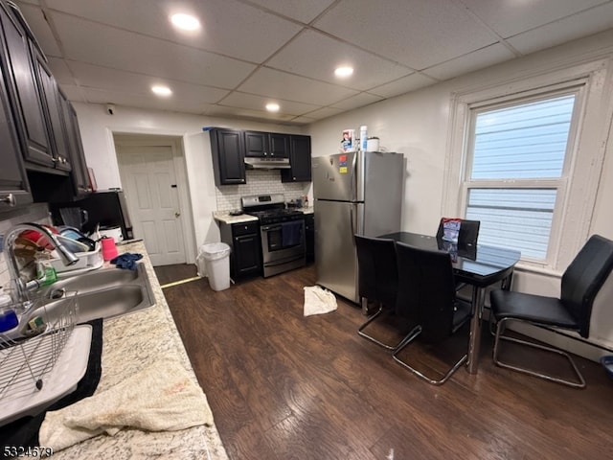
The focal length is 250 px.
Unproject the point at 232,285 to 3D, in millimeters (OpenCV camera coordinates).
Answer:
(-1027, 762, 3500)

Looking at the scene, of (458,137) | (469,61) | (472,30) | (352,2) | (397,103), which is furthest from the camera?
(397,103)

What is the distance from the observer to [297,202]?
4.57 metres

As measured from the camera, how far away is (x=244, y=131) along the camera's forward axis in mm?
3686

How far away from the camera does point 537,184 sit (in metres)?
2.11

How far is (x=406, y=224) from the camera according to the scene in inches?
122

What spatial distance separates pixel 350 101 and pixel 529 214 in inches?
87.6

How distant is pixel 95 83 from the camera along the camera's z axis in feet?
7.73

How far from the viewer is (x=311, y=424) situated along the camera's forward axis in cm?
152

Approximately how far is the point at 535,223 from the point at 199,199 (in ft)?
12.9

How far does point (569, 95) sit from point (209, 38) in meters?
2.67

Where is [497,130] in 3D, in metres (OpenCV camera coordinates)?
(1.77, -0.92, 2.34)

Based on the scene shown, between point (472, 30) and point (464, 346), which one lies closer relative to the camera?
point (472, 30)

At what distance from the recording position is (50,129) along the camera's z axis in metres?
1.31

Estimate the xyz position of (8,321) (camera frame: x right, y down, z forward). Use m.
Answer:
(-1.13, 0.35, 0.96)

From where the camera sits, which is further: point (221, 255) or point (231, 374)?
point (221, 255)

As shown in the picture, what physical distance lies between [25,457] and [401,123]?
345 centimetres

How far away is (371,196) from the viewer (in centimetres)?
263

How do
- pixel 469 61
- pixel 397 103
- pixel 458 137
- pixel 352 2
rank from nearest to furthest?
pixel 352 2
pixel 469 61
pixel 458 137
pixel 397 103

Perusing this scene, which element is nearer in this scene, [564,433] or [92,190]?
[564,433]

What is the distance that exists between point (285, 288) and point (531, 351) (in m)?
2.46

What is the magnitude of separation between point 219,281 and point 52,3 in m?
2.72

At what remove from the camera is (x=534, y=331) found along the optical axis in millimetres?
2207
